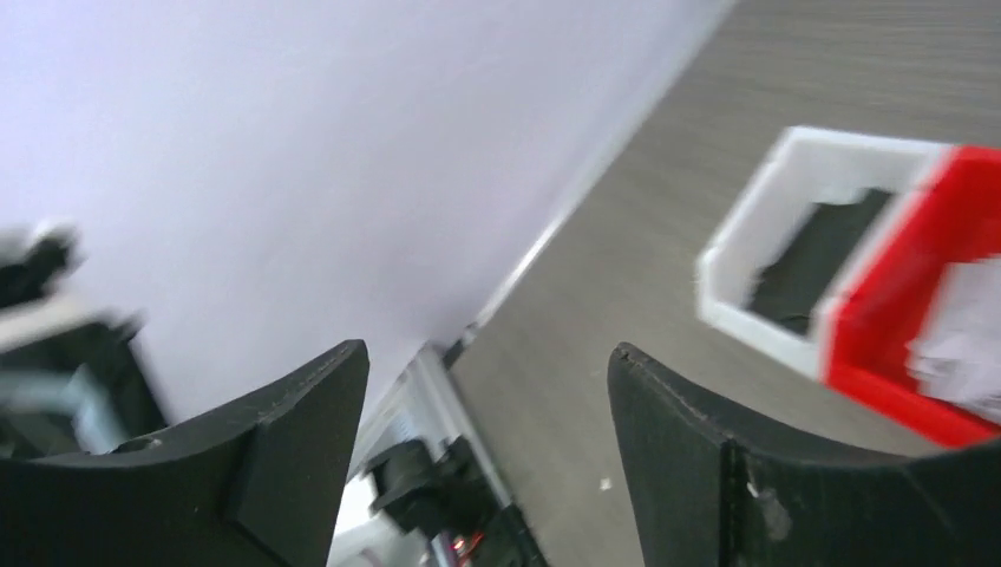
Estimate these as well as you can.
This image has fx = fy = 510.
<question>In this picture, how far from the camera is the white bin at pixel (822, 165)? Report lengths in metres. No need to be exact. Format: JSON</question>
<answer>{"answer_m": 0.44}</answer>
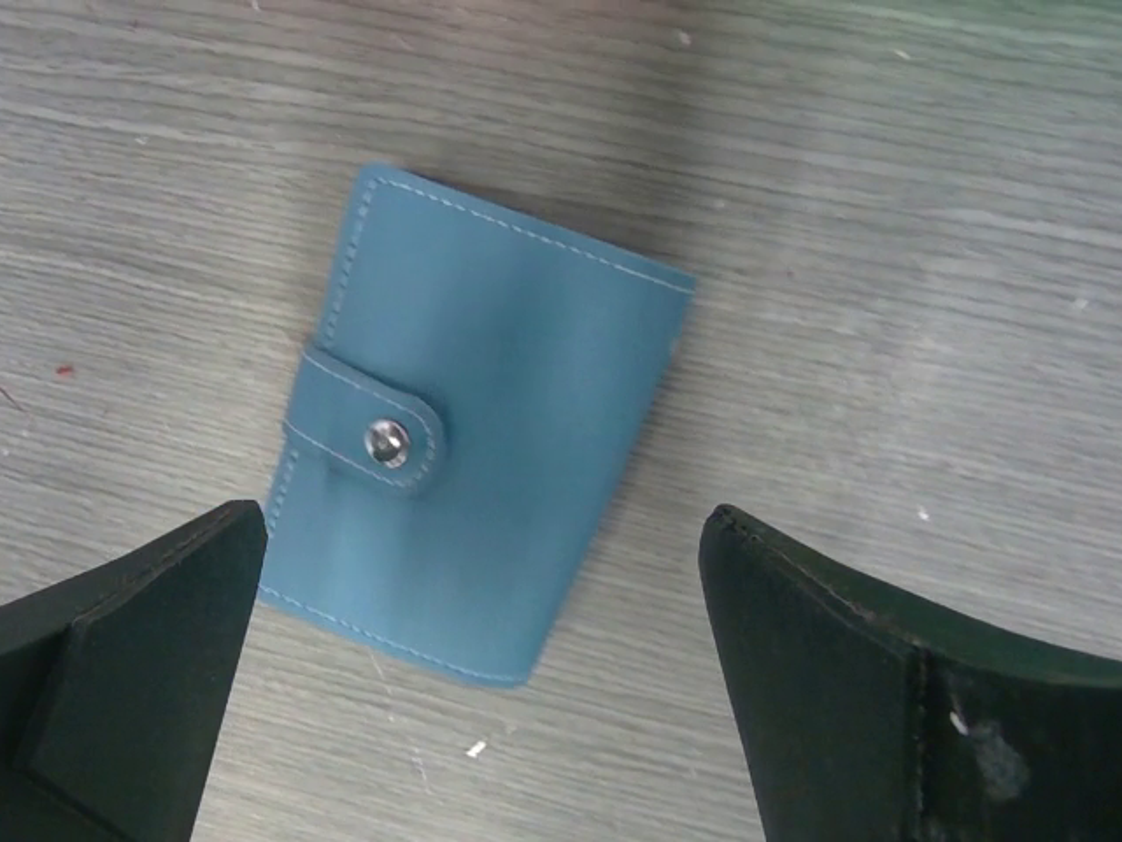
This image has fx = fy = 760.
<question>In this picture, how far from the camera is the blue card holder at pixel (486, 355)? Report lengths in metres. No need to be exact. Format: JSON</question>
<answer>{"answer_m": 0.16}</answer>
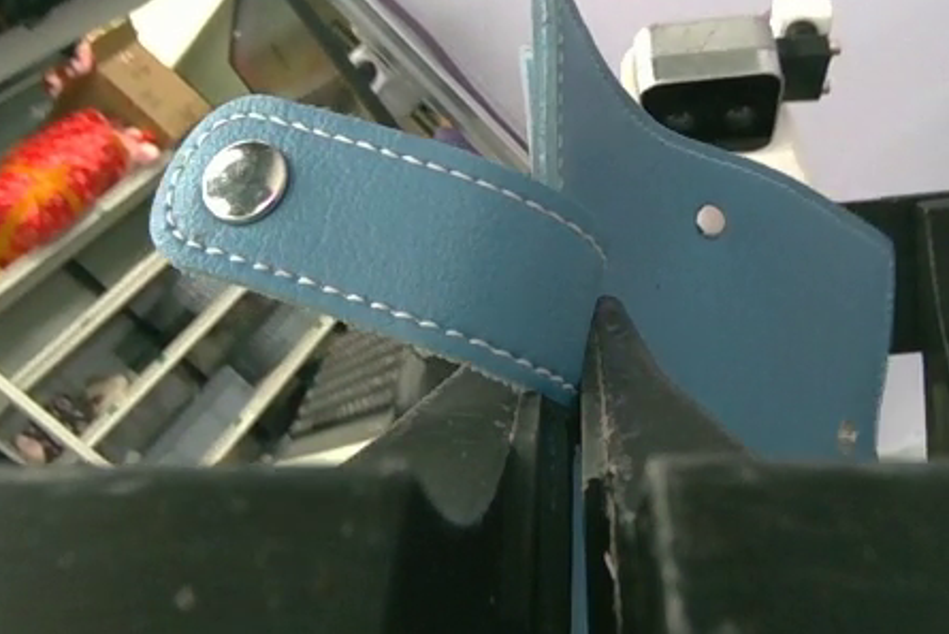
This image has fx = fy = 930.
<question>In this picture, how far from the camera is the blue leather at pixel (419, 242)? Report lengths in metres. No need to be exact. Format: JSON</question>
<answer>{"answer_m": 0.11}</answer>
